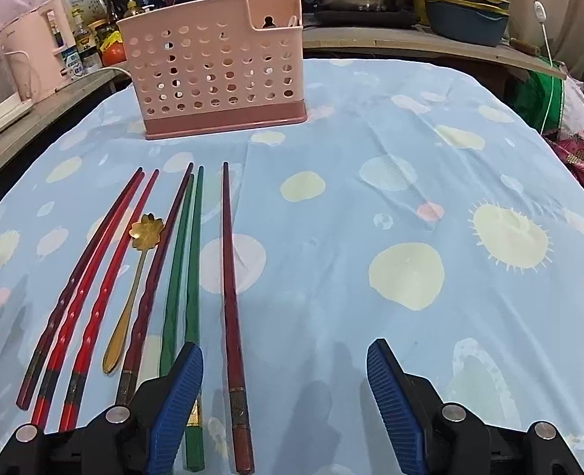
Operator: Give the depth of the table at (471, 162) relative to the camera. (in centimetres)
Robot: about 26.1 centimetres
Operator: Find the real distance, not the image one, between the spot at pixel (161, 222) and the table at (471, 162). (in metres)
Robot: about 0.261 metres
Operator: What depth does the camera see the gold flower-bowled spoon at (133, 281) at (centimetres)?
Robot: about 19.6 centimetres
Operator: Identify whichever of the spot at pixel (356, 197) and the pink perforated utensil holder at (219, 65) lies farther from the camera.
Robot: the pink perforated utensil holder at (219, 65)
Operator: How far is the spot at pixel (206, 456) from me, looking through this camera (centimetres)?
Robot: about 11.8 centimetres
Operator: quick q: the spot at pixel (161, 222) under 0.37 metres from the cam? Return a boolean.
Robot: true
